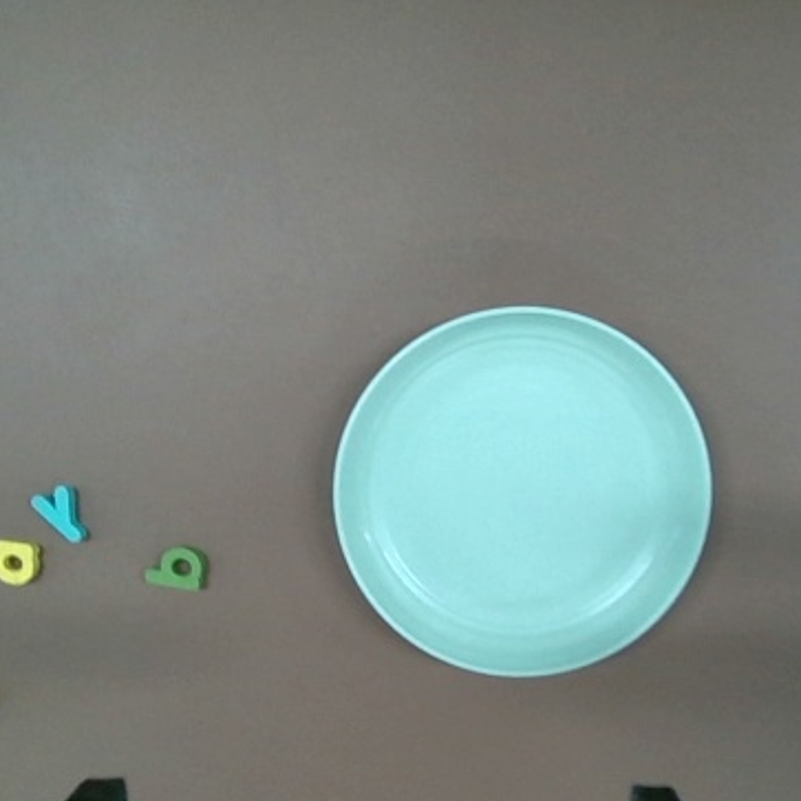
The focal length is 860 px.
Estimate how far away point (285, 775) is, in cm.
51.7
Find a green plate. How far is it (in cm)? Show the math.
Position in the image: (521, 490)
Opposite edges: (334, 492), (711, 492)
Size in the image = 711 - 334 = 377 px
Real size ≈ 20.0 cm
Distance from the camera = focal length × real size / size in the image = 860 × 20.0 / 377 = 45.6 cm
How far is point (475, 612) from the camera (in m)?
0.484
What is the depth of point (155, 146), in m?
0.458
